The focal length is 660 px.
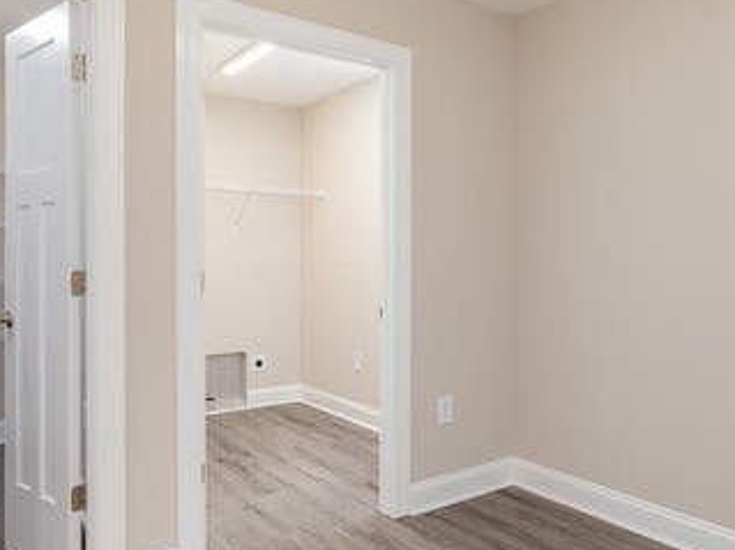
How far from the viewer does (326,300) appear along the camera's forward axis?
5456 mm

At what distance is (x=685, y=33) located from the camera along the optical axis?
257cm

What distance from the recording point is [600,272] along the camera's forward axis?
118 inches

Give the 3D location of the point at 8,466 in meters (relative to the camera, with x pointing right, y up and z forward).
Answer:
(-1.42, -0.78, 3.05)

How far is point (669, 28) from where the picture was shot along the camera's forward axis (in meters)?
2.64

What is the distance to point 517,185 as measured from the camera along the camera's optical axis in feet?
11.5

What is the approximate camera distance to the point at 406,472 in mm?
3179

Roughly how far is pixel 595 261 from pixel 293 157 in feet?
11.1

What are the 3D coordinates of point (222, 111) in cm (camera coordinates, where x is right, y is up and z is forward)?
(-108, 129, 552)

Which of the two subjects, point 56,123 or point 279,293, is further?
point 279,293

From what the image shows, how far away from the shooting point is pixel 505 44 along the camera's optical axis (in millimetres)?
3491

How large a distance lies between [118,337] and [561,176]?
2.09 m

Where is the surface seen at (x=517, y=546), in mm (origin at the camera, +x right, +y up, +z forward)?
(657, -1174, 2764)

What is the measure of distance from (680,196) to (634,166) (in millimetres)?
292

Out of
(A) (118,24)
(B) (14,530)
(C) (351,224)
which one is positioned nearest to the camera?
(A) (118,24)

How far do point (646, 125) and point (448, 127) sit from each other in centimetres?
99

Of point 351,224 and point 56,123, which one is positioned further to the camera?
point 351,224

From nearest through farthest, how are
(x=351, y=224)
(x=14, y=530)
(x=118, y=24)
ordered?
(x=118, y=24)
(x=14, y=530)
(x=351, y=224)

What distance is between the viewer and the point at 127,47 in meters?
2.53

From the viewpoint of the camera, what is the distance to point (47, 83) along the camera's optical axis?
108 inches

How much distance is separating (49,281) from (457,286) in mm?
1721

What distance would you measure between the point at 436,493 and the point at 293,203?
322 cm

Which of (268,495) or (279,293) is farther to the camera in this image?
(279,293)
